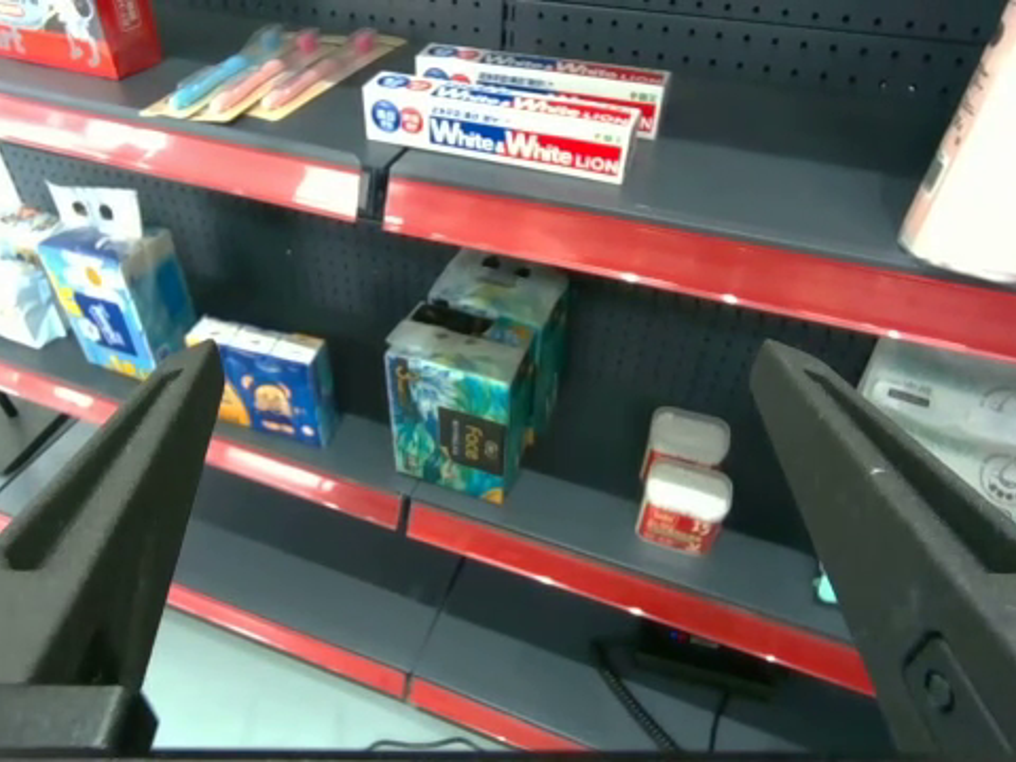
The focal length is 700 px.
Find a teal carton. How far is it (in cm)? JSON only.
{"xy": [462, 373], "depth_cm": 65.6}
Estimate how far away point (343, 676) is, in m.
0.995
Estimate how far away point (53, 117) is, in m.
0.598
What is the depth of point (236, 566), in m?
1.051
